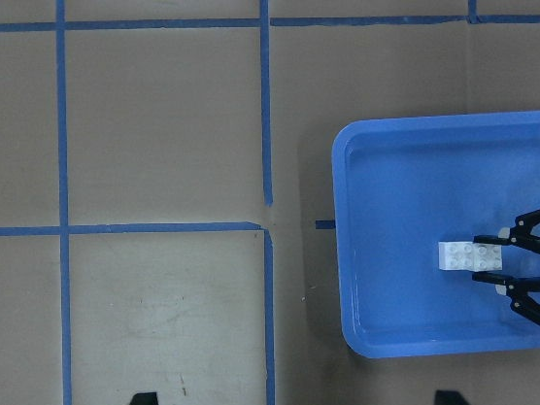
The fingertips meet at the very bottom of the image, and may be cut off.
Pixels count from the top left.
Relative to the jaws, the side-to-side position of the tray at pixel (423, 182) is 17.4 centimeters to the right.
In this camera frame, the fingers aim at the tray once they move up.
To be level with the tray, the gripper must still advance 38.6 centimeters.
